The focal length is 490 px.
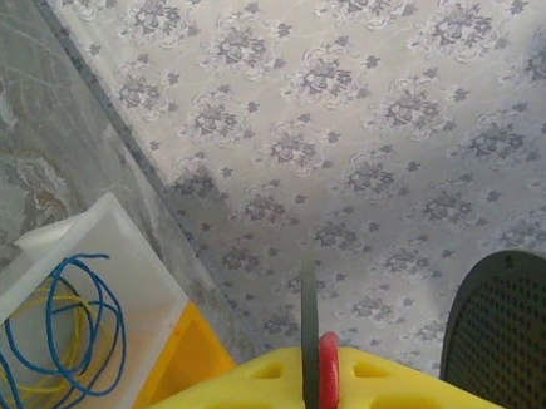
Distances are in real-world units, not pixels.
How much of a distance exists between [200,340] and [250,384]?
396 mm

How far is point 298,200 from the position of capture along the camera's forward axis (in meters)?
0.55

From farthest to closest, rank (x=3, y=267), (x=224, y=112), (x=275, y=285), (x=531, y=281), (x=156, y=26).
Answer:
(x=275, y=285) > (x=224, y=112) > (x=156, y=26) > (x=3, y=267) > (x=531, y=281)

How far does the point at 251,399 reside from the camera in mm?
72

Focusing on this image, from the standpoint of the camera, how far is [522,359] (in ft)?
0.45

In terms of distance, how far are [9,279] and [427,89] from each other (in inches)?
14.82

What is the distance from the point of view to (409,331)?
618 millimetres

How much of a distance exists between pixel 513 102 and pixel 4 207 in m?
0.44

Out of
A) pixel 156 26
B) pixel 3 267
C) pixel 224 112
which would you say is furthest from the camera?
pixel 224 112

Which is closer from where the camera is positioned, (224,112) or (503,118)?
(503,118)

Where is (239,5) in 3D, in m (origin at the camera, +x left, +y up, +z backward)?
(0.031, 0.184, -0.452)

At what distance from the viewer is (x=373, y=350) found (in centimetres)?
65.3

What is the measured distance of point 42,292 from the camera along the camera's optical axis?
0.40 meters

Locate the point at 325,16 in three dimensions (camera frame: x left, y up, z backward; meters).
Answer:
(-0.048, 0.169, -0.437)

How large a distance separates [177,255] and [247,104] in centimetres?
19.2

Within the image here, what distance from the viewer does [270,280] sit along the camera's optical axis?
2.065ft

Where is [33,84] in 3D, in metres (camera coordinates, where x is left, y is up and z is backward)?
(0.217, 0.109, -0.456)

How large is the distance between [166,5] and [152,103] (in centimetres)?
10.6

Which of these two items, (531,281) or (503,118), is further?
(503,118)

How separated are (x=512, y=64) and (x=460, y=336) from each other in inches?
12.54

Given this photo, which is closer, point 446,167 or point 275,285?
point 446,167

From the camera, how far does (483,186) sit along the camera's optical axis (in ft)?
1.59

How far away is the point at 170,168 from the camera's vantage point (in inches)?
22.58
